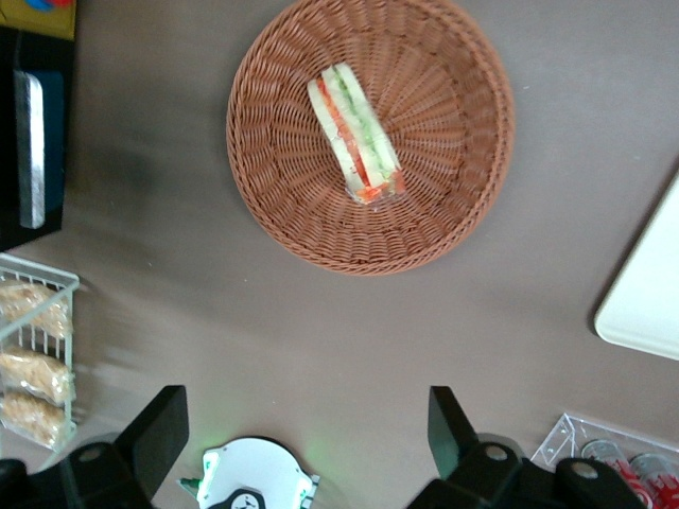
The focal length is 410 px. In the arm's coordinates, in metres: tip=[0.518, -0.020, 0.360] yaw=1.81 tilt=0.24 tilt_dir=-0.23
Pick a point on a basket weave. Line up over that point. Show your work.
Basket weave: at (428, 69)
Going straight down, the gripper lands at: (363, 192)
Gap right in the image: about 0.067 m
Gap up in the image: about 0.134 m
Image right, in the arm's axes = (cos(yaw), sin(yaw)) = (cos(1.81), sin(1.81)) = (-0.237, 0.972)
Image up, in the arm's axes = (-sin(yaw), cos(yaw)) = (-0.972, -0.237)
Move = gap right * image right + gap up * image up = 0.067 * (-0.237, 0.972) + 0.134 * (-0.972, -0.237) = (-0.146, 0.033) m
Target = tip + move = (0.518, -0.020) + (-0.146, 0.033) = (0.372, 0.013) m
Distance to move = sqrt((-0.146)^2 + 0.033^2) = 0.150 m
Already lined up (within 0.02 m)? 0.150 >= 0.02, so no
